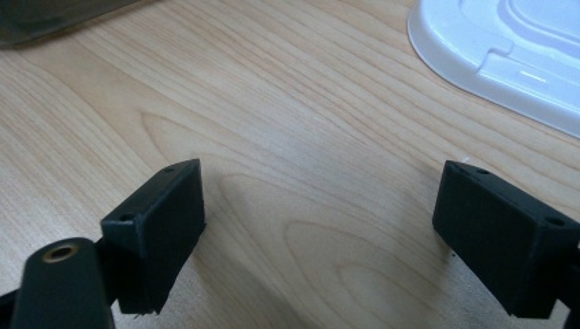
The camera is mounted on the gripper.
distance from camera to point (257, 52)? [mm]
Estimated at 139 mm.
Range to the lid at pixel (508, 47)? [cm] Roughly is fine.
Somewhere near 12 cm.
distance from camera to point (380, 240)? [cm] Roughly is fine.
It's about 10 cm away.
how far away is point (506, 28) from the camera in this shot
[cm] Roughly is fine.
Somewhere near 13 cm.
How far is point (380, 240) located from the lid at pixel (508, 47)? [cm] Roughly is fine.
Around 10 cm, point to point.
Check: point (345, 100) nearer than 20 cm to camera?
yes
